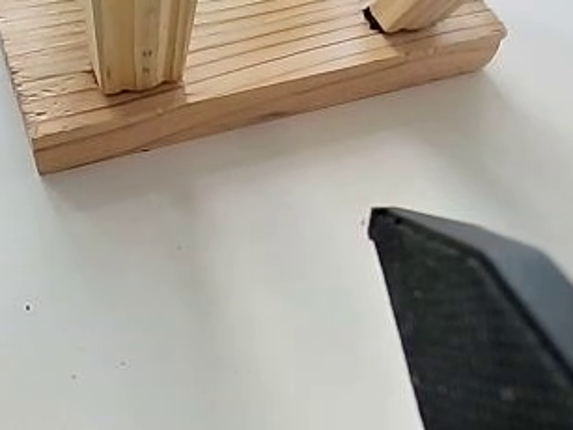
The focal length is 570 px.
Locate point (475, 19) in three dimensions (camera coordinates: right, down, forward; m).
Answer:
(0.081, -0.085, 0.260)

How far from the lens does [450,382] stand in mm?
81

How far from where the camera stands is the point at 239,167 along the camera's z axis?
226 mm

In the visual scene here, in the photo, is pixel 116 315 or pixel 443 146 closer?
pixel 116 315

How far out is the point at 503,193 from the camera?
250 mm

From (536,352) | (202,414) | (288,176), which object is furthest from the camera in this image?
(288,176)

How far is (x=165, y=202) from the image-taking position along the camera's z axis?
211 millimetres

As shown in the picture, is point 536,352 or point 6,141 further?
point 6,141

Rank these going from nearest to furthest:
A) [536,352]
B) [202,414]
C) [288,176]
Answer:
1. [536,352]
2. [202,414]
3. [288,176]

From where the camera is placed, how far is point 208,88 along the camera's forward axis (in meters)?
0.21

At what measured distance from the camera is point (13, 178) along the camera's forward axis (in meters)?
0.20

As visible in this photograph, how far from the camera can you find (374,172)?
240mm

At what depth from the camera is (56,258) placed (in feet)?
0.63

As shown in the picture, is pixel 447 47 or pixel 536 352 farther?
pixel 447 47

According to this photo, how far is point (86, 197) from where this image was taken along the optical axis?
0.20 meters

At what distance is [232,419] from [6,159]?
0.13m

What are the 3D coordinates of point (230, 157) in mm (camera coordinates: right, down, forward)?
(-23, -23, 228)

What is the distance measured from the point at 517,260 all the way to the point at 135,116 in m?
0.16

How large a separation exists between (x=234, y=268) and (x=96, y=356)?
5.7 centimetres

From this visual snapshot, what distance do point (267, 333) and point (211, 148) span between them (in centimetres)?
7.8

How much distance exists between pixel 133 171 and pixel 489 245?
16.3 cm

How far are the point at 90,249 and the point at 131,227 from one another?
0.056 ft

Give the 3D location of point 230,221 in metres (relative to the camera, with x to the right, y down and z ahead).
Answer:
(-0.021, 0.002, 0.214)
